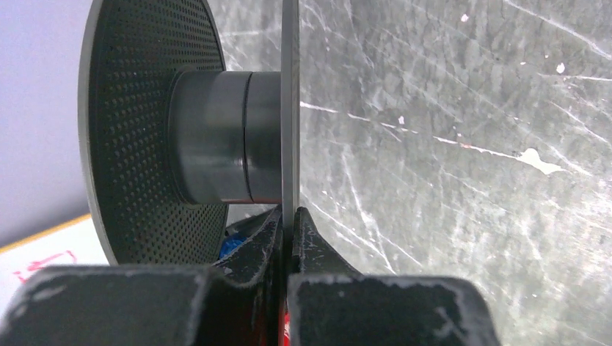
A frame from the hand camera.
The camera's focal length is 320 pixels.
Q1. How do the spot at pixel (x=292, y=98) and the spot at pixel (x=401, y=116) compare, which is closer to the camera?
A1. The spot at pixel (x=292, y=98)

Q2. Is the spot at pixel (x=273, y=146) at a shallower depth than the spot at pixel (x=550, y=265)?
A2. Yep

Q3. Estimate the real-world distance between the spot at pixel (x=550, y=265) and the spot at pixel (x=292, y=98). [centimeters]
A3. ~32.4cm

Q4. How far is the spot at pixel (x=439, y=142) from where the picture was taken in centimeters?
A4. ~33.0cm

